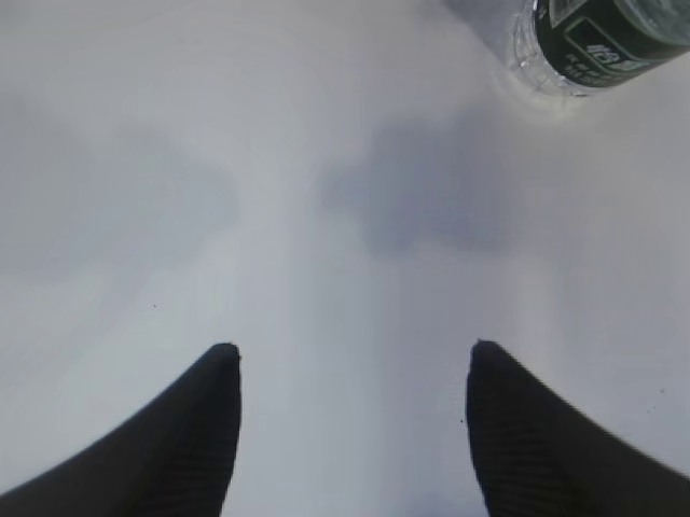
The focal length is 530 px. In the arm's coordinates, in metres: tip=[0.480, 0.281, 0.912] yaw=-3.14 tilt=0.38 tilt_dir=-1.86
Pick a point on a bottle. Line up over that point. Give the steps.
Bottle: pixel (578, 47)
Where the gripper would land: (318, 304)
Error right in the picture ≈ 0.101 m
Error up in the picture ≈ 0.110 m
Picture right, in the arm's axes = (cos(yaw), sin(yaw)) = (cos(-3.14), sin(-3.14)) = (-1.000, -0.002)
Picture up, in the arm's axes = (-sin(yaw), cos(yaw)) = (0.002, -1.000)
Move = error right × picture right + error up × picture up = 0.101 × (-1.000, -0.002) + 0.110 × (0.002, -1.000) = (-0.101, -0.110) m
New position = tip + move = (0.480, 0.281) + (-0.101, -0.110) = (0.379, 0.171) m
Distance to move = √((-0.101)² + (-0.110)²) = 0.149 m
Lined up before moving (within 0.02 m)? 0.149 ≥ 0.02, so no
